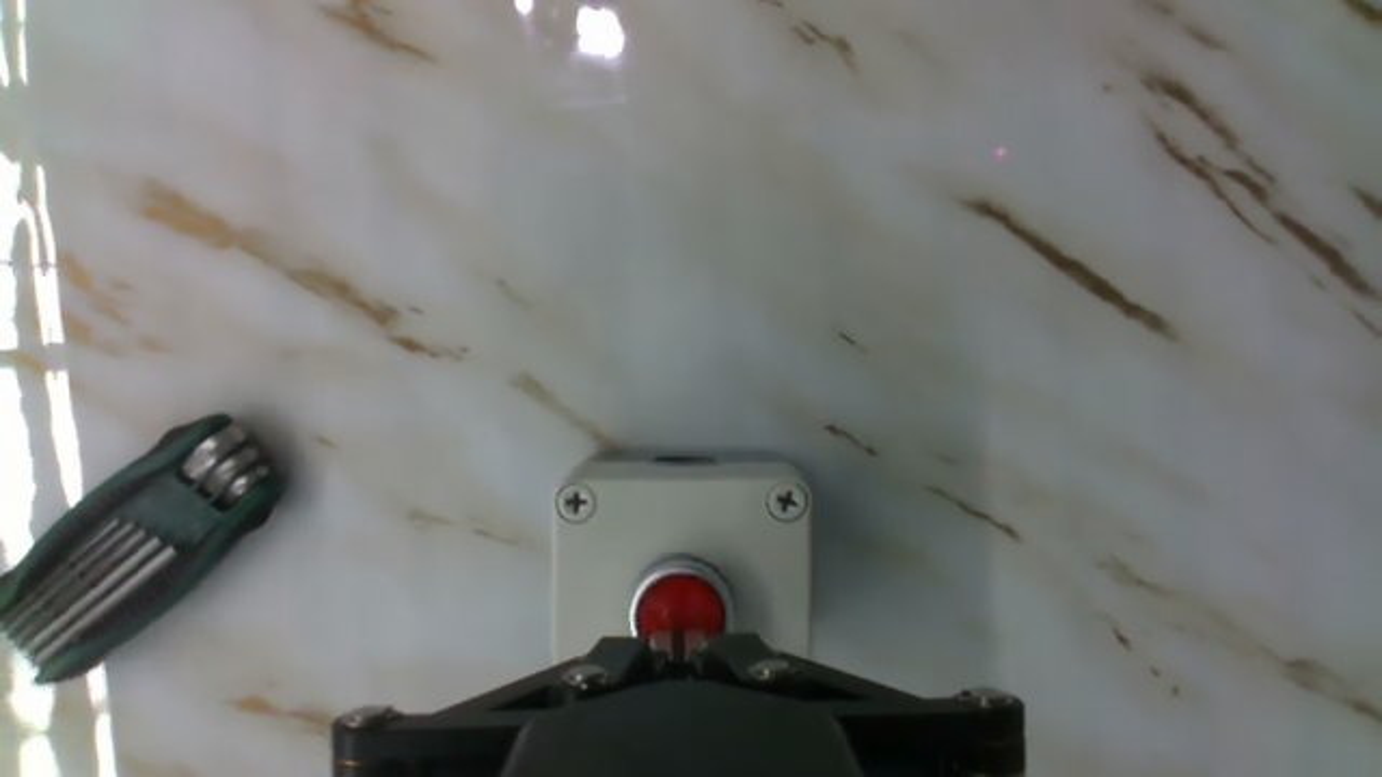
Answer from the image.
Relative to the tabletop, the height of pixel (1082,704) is 0.0 centimetres.
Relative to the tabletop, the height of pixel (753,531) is 7.9 centimetres.
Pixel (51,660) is 2.0 centimetres above the tabletop.
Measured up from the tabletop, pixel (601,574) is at 8.0 centimetres.
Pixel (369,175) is 0.0 centimetres above the tabletop.
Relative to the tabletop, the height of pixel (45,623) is 1.9 centimetres.
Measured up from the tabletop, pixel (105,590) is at 1.8 centimetres.
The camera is 34.9 centimetres above the tabletop.
